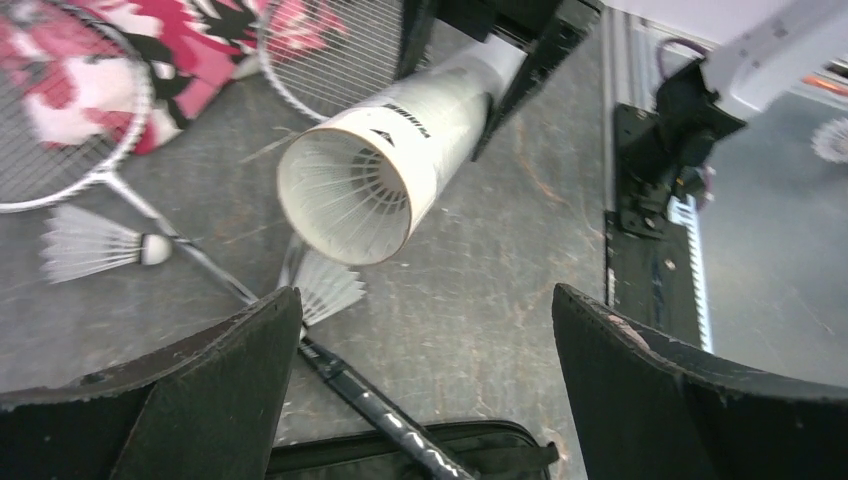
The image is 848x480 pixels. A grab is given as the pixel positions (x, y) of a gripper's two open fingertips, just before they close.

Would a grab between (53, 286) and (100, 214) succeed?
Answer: Yes

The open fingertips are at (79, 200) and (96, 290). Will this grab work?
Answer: Yes

